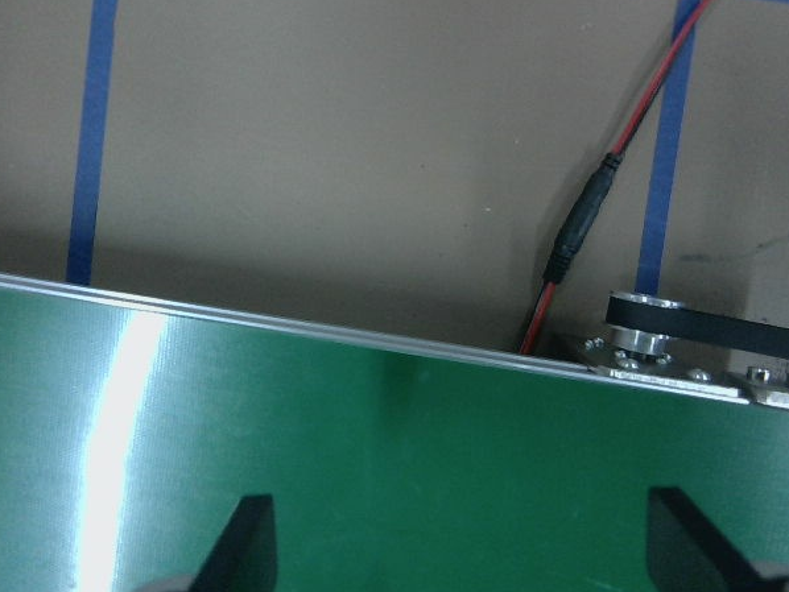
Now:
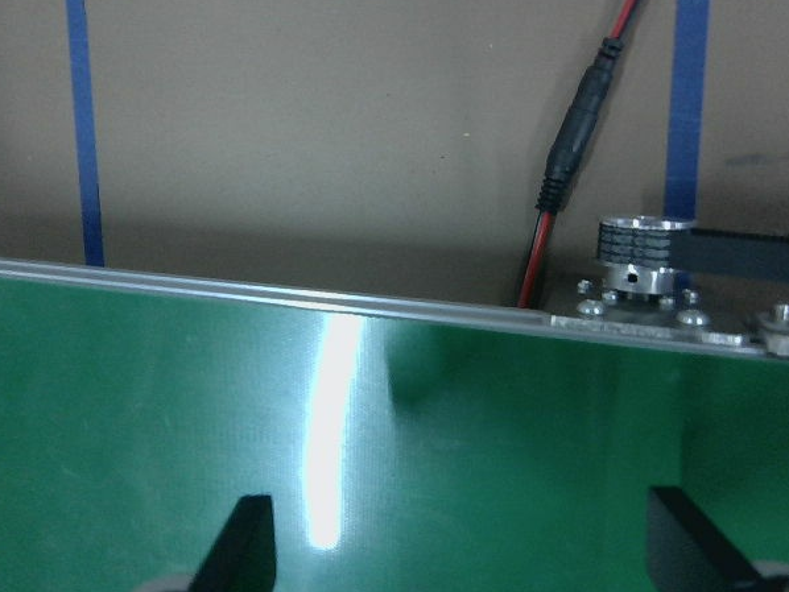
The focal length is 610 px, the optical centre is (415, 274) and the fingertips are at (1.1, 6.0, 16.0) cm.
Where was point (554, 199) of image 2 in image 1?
[559, 272]
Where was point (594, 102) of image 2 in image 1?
[598, 199]
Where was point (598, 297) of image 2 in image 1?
[613, 354]
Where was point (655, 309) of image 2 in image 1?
[659, 366]
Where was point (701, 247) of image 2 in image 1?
[694, 322]
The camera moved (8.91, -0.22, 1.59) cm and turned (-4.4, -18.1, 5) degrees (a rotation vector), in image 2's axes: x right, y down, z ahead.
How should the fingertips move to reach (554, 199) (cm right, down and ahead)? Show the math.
Match in image 1: (559, 272)
Lens distortion: small
With the camera's turn undone = (559, 272) rotated by (4.4, 18.1, -5) degrees = (785, 197)
Shift in x = 785 - 554 = 231 px
Pixels from centre = 785 - 415 = 370 px
Depth = (focal length * move right - pixels from centre * move ahead) / shift = (610 * 8.91 - 370 * 1.59) / 231 = (5435.1 - 588.3) / 231 = 4846.8 / 231 = 21.0 cm
Right of the camera = (x - centre x) * depth / focal length = (554 - 415) * 21.0 / 610 = 4.8 cm
Down from the camera = (y - centre y) * depth / focal length = (199 - 274) * 21.0 / 610 = -2.6 cm
From the fingertips = (right, down, depth) - fingertips = (4.8, -2.6, 21.0) - (1.1, 6.0, 16.0) = (3.7, -8.6, 5.0) cm
If I closed now, would that point be between the fingertips? no
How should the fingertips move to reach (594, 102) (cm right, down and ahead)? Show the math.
Match in image 1: (598, 199)
Lens distortion: small
With the camera's turn undone = (598, 199) rotated by (4.4, 18.1, -5) degrees = (832, 106)
Shift in x = 832 - 594 = 238 px
Pixels from centre = 832 - 415 = 417 px
Depth = (focal length * move right - pixels from centre * move ahead) / shift = (610 * 8.91 - 417 * 1.59) / 238 = (5435.1 - 663.03) / 238 = 4772.07 / 238 = 20.1 cm
Right of the camera = (x - centre x) * depth / focal length = (594 - 415) * 20.1 / 610 = 5.9 cm
Down from the camera = (y - centre y) * depth / focal length = (102 - 274) * 20.1 / 610 = -5.7 cm
From the fingertips = (right, down, depth) - fingertips = (5.9, -5.7, 20.1) - (1.1, 6.0, 16.0) = (4.8, -11.7, 4.1) cm
If I closed now, would that point be between the fingertips? no
